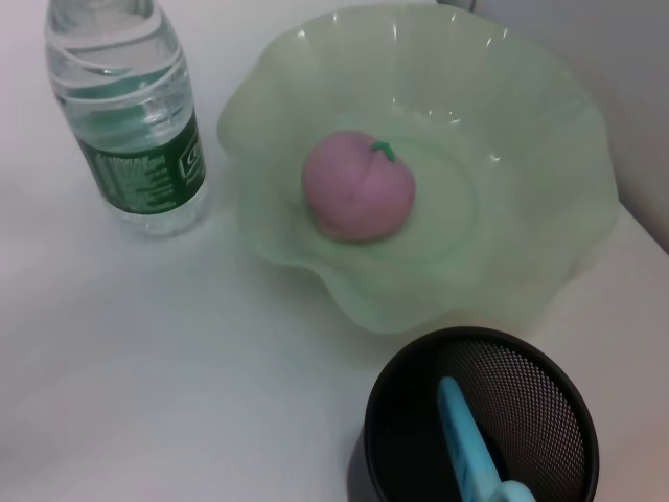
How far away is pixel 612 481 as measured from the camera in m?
0.317

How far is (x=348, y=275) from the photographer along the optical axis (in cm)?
35.7

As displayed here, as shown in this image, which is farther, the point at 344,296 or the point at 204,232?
the point at 204,232

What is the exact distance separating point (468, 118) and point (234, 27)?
0.587ft

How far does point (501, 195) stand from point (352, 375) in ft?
0.485

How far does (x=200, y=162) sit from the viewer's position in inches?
13.31

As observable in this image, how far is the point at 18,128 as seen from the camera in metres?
0.396

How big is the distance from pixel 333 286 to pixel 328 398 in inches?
2.50

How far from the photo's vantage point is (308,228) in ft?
1.220

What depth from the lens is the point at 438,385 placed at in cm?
24.9

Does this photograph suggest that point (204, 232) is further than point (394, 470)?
Yes

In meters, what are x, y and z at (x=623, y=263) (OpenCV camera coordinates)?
(0.167, 0.006, 0.379)

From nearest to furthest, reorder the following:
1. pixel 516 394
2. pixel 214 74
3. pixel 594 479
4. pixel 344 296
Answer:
pixel 594 479, pixel 516 394, pixel 344 296, pixel 214 74

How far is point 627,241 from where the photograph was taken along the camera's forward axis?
387mm

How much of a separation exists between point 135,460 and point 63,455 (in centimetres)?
3.4

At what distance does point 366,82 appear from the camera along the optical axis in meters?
0.396

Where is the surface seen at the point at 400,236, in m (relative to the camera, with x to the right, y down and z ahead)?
(0.035, -0.009, 0.374)

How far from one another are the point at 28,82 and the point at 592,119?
1.146 feet

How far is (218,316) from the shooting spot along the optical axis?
34.5 centimetres

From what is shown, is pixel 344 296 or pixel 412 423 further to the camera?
pixel 344 296

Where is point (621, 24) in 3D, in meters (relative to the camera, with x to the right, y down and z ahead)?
(0.158, -0.129, 0.362)

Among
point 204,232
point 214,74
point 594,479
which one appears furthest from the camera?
point 214,74

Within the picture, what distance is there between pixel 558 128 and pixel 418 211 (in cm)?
9.3
